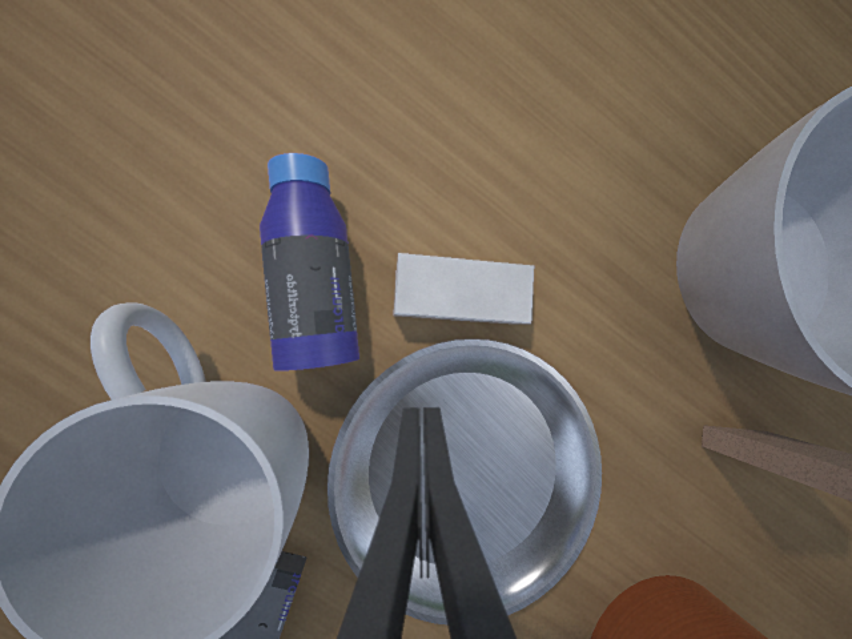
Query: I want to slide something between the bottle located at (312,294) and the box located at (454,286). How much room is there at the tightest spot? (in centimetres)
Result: 2.1
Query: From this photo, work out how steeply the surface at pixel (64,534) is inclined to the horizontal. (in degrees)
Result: 88
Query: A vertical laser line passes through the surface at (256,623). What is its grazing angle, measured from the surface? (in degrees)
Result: 90
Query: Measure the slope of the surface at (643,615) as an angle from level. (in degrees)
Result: 90
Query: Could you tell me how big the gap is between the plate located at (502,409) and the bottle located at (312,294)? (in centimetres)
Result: 1.4
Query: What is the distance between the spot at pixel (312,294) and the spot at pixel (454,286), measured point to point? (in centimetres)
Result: 7.5
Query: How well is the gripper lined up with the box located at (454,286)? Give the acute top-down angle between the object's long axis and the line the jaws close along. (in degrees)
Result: 5
